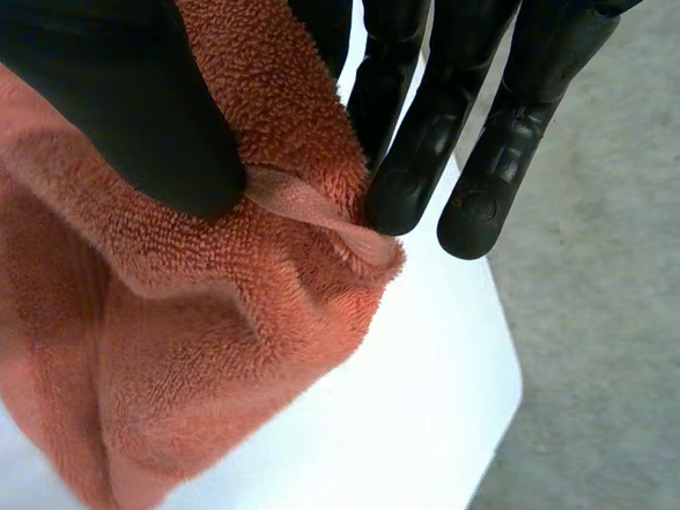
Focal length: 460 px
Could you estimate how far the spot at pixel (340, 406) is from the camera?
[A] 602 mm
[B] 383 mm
B
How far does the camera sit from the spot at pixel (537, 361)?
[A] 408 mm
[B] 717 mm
B
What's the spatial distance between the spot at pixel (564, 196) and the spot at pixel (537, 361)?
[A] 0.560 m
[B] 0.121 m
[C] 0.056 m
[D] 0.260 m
D
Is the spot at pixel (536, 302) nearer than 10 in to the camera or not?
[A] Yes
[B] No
B
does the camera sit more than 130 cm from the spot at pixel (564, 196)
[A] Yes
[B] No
B
